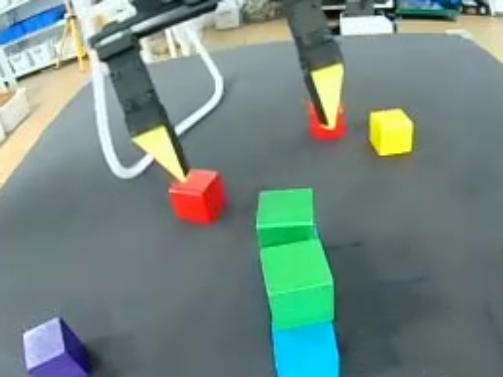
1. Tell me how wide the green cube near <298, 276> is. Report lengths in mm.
About 29 millimetres
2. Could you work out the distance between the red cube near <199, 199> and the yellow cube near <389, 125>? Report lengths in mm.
About 172 millimetres
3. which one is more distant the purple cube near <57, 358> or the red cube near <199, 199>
The red cube
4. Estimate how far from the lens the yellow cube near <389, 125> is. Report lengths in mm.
About 334 millimetres
